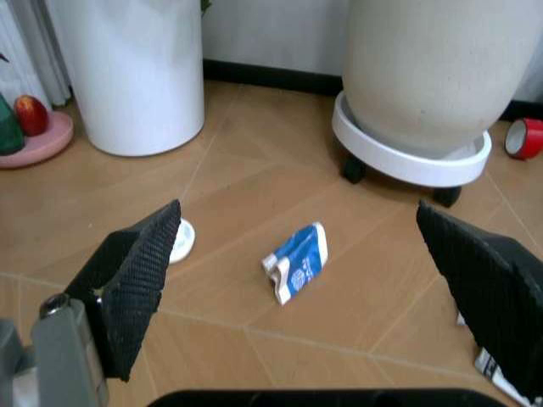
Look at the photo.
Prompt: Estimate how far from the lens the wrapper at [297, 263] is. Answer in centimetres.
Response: It's 47.7 cm away.

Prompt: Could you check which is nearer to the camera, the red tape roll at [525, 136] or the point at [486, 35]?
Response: Going with the point at [486, 35].

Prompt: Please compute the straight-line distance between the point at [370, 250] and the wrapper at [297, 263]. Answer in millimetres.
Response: ~181 mm

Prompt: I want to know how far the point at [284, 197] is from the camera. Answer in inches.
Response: I'd say 25.9 in.

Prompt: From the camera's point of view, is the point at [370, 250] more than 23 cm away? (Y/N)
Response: Y

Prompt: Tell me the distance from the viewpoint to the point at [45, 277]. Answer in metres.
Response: That's 0.483 m.

